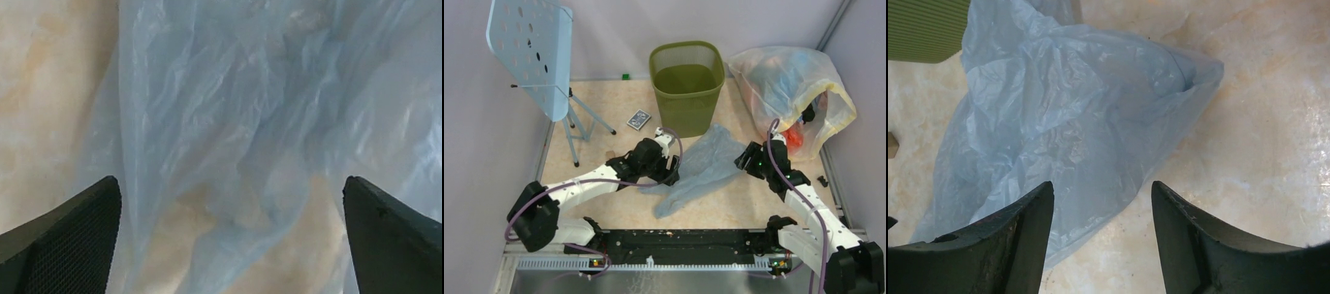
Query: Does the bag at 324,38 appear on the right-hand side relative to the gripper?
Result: Yes.
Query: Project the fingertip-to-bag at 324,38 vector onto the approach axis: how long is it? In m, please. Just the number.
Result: 0.107
